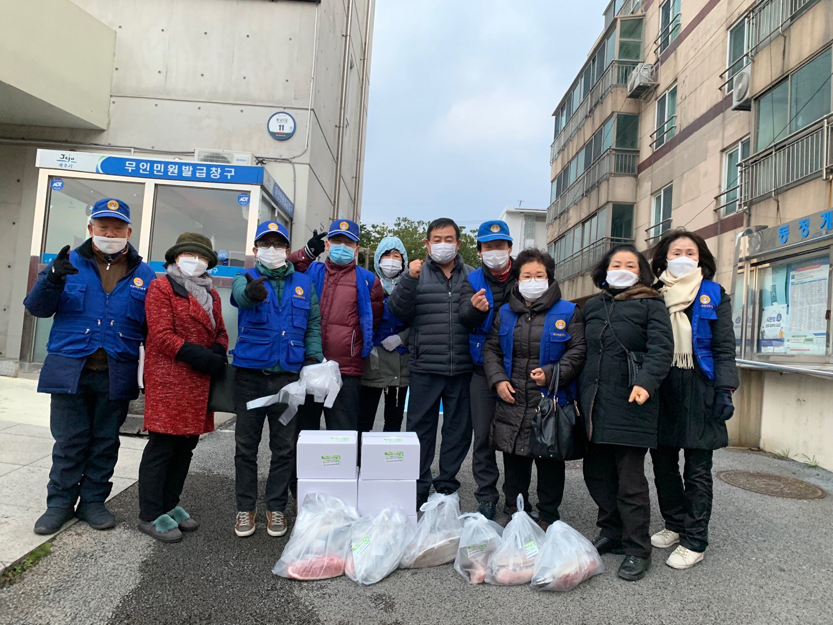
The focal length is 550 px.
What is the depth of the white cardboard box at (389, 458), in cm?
330.3
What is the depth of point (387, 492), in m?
3.297
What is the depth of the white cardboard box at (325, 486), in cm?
326.8
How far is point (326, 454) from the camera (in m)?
3.270
